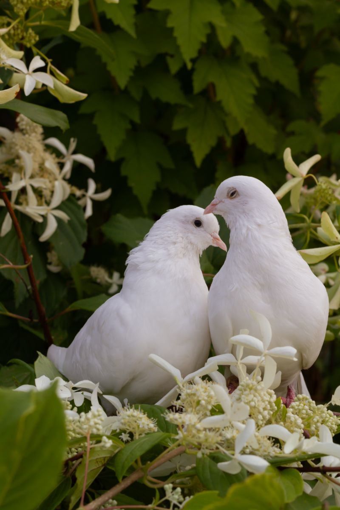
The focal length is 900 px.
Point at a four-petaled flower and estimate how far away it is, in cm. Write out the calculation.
Pixel: (51, 212)
Edge pixels: (43, 241), (58, 181)
Size in pixels = sqrt((58 - 43)^2 + (241 - 181)^2) = 62 px
Physical size: about 8.3 cm
Depth = focal length * physical size / size in pixels = 900 * 8.3 / 62 = 120.5 cm
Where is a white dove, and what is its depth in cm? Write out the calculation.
Pixel: (265, 281)
Edge pixels: (233, 177), (299, 391)
Size in pixels = sqrt((299 - 233)^2 + (391 - 177)^2) = 224 px
Physical size: about 23.4 cm
Depth = focal length * physical size / size in pixels = 900 * 23.4 / 224 = 94.0 cm
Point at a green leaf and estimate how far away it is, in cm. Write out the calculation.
Pixel: (143, 162)
Edge pixels: (143, 131), (143, 209)
Size in pixels = 209 - 131 = 78 px
Physical size: about 12.4 cm
Depth = focal length * physical size / size in pixels = 900 * 12.4 / 78 = 143.1 cm
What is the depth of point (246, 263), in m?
0.943
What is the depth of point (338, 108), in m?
1.448
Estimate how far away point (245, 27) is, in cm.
142.1
